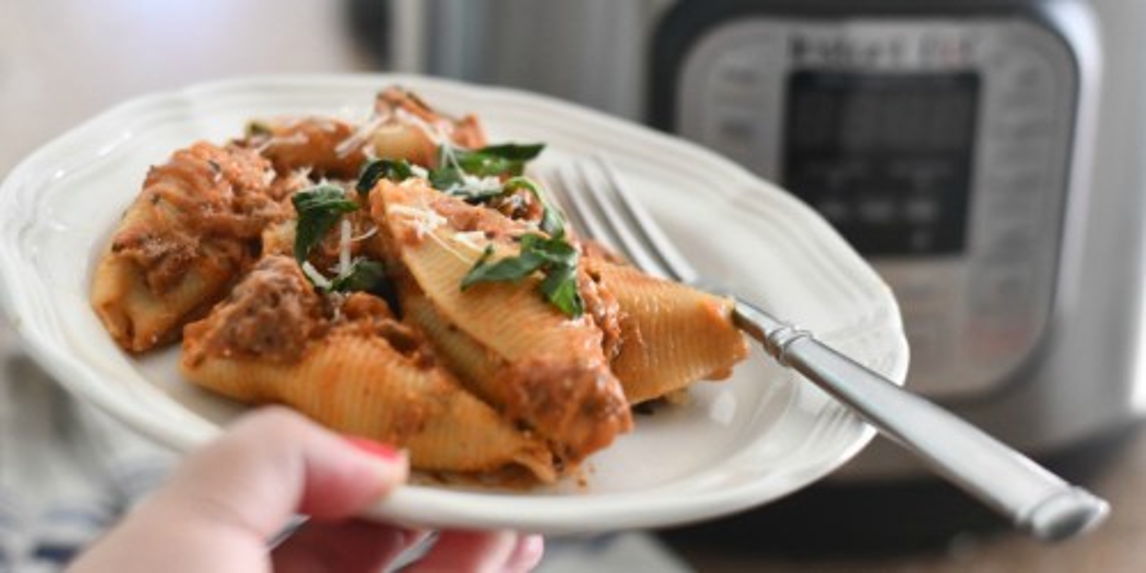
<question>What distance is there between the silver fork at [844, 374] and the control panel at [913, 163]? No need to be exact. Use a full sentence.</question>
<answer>The direct distance between the silver fork at [844, 374] and the control panel at [913, 163] works out to 0.28 meters.</answer>
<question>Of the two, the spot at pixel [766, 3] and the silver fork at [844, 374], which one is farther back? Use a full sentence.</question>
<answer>Ranking the spot at pixel [766, 3] and the silver fork at [844, 374] by depth, the farther comes out as the spot at pixel [766, 3].</answer>
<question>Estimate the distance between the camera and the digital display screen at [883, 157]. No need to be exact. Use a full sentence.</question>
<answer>The digital display screen at [883, 157] appears at a camera distance of 0.86 meters.</answer>
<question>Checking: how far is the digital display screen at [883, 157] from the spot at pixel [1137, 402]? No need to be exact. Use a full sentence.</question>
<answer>As the crow flies, the digital display screen at [883, 157] to the spot at pixel [1137, 402] is 0.16 meters.</answer>
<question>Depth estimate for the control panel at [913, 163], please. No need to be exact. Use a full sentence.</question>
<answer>From where the picture was taken, the control panel at [913, 163] is about 0.86 meters away.</answer>
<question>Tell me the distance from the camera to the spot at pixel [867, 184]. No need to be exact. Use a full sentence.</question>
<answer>The camera sees the spot at pixel [867, 184] at a depth of 0.86 meters.</answer>
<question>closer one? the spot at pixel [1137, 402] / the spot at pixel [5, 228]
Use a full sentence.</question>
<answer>Looking at the spot at pixel [1137, 402] and the spot at pixel [5, 228], the camera sits closer to the spot at pixel [5, 228].</answer>
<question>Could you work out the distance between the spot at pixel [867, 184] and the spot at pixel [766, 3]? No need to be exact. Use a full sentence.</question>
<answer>The spot at pixel [766, 3] lies at a distance from the spot at pixel [867, 184] of about 0.08 meters.</answer>
